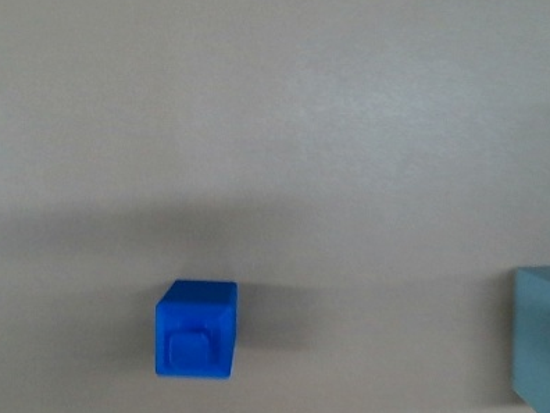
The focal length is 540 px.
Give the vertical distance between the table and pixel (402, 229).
about 0 centimetres
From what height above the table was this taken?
about 37 centimetres
